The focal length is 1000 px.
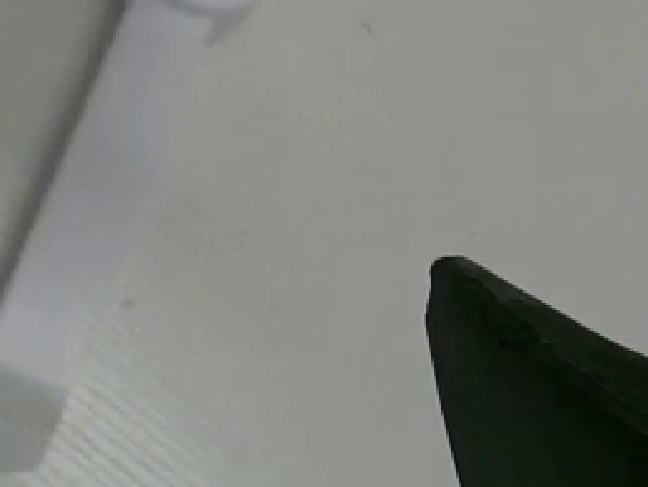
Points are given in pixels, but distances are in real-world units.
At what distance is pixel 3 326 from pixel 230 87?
0.420ft

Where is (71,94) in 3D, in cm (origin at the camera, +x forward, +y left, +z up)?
(33.1, 8.6, 5.1)

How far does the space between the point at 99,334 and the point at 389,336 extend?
11.3 cm

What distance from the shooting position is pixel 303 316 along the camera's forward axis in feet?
1.190

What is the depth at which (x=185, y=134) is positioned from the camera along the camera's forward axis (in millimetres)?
350

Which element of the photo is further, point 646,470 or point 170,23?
point 170,23

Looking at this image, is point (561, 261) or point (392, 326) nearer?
point (392, 326)

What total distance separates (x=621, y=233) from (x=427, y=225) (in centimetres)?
10.3

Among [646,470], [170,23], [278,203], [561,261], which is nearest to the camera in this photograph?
[646,470]

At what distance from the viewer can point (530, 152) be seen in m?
0.436

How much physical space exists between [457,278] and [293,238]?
224 millimetres

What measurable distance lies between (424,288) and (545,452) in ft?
0.926

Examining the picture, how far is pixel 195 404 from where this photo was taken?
0.334 m

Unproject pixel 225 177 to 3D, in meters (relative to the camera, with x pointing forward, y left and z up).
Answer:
(0.356, 0.035, 0.024)

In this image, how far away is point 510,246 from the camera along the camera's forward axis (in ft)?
1.377

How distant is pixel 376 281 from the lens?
0.382 metres

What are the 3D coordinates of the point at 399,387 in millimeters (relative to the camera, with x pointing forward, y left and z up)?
(379, -27, -52)

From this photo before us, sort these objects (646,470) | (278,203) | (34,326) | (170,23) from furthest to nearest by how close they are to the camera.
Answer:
(278,203) > (170,23) > (34,326) > (646,470)

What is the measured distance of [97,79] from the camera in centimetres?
33.6

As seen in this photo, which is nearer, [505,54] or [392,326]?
[392,326]

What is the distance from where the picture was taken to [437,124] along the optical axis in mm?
412

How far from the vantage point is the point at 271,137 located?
0.369 metres

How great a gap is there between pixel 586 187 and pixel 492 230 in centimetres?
5.9
